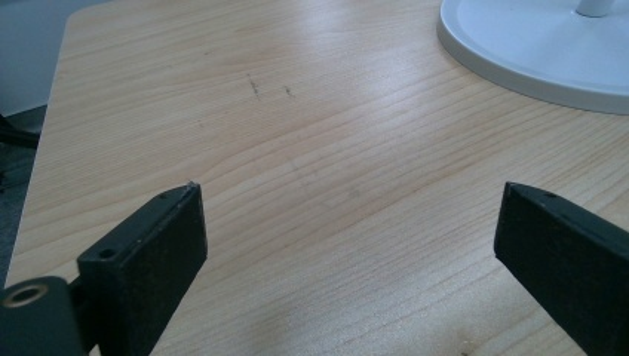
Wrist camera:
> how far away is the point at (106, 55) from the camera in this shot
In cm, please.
I'd estimate 29.5 cm.
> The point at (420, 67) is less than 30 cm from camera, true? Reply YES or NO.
YES.
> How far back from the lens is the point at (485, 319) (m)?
Depth: 0.119 m.
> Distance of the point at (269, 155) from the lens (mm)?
188 mm, roughly.
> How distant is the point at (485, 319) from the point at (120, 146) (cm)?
Around 22.2 cm.
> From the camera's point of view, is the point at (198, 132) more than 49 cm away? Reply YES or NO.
NO.
